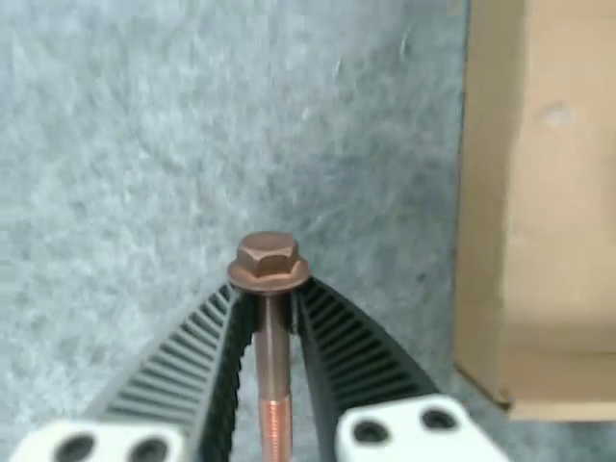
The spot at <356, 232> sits 16.3 cm from the camera.
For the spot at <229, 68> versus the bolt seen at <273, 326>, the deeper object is the spot at <229, 68>.
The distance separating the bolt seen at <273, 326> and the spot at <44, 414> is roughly 10.7 cm.
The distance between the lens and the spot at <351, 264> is 16.3 cm.
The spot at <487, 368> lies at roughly 14.2 cm from the camera.
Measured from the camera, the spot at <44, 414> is 15.9 cm away.
